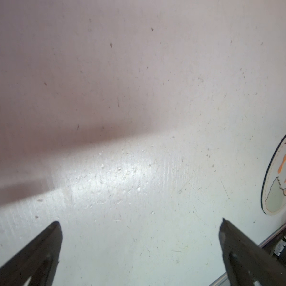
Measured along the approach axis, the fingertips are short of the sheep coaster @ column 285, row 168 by 19 cm.
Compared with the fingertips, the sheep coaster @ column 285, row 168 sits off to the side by 28 cm right.
